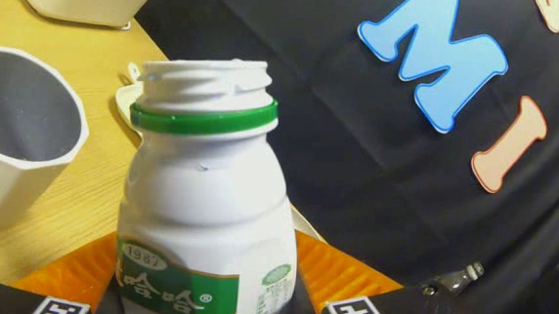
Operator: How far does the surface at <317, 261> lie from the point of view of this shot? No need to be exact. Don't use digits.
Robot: Twelve centimetres
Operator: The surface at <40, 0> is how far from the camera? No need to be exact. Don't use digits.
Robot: Twenty-eight centimetres
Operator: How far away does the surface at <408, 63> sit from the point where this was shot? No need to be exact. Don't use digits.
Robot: Sixty-three centimetres
